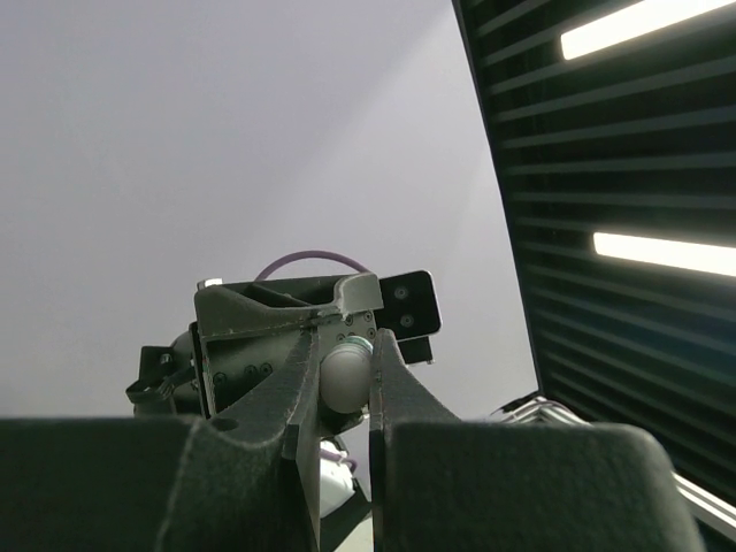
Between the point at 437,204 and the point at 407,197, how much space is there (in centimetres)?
6.1

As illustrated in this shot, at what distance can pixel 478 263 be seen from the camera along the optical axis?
884mm

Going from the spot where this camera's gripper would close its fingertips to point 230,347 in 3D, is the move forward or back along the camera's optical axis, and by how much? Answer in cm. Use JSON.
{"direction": "forward", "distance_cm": 4.8}

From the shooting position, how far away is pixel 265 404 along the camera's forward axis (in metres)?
0.085

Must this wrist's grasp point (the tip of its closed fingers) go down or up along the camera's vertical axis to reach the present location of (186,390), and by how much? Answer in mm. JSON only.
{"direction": "down", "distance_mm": 48}

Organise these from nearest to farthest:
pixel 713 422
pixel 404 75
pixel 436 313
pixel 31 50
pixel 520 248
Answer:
pixel 436 313, pixel 31 50, pixel 404 75, pixel 713 422, pixel 520 248

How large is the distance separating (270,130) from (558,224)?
244.7 centimetres

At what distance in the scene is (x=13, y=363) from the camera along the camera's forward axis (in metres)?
0.664

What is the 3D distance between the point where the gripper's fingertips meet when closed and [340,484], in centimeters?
35.2

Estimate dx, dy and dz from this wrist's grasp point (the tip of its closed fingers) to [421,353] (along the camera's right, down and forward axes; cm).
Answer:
(3.8, 2.7, 13.7)

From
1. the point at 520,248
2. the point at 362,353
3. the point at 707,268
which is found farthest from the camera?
the point at 520,248

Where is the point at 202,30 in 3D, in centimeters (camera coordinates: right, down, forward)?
(-25.6, -38.0, 67.6)

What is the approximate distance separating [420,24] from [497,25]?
6.569 feet

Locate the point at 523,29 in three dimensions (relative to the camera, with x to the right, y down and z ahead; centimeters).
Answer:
(79.8, -132.6, 234.6)

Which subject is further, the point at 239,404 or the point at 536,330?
the point at 536,330

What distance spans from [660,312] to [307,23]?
2.484 m

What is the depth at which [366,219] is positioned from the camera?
800 millimetres

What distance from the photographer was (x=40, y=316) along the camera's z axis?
66.7 centimetres

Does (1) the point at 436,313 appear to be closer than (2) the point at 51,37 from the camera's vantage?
Yes

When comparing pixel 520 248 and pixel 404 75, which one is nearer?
pixel 404 75

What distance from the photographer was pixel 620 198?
2.328m

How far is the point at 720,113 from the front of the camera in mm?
1784

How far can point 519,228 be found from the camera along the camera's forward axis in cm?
311.6

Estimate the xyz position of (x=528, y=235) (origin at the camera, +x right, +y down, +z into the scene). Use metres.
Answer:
(1.071, -0.317, 3.078)

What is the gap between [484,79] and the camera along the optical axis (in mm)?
2787

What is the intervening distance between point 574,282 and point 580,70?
1251 mm

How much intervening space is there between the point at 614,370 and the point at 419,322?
3.035 metres
